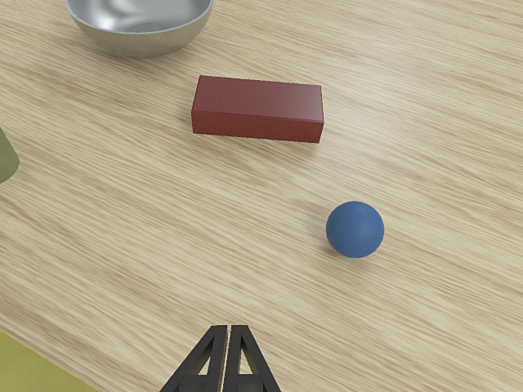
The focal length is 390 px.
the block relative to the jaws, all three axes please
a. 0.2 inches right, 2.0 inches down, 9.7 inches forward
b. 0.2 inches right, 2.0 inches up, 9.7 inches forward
b
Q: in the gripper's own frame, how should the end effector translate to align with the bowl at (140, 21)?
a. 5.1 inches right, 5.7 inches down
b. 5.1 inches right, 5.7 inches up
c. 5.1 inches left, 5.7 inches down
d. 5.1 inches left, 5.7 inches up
d
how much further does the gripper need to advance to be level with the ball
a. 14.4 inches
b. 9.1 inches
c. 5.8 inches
c
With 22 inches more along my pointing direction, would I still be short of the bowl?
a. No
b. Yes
a
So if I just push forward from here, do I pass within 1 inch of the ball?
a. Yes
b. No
b
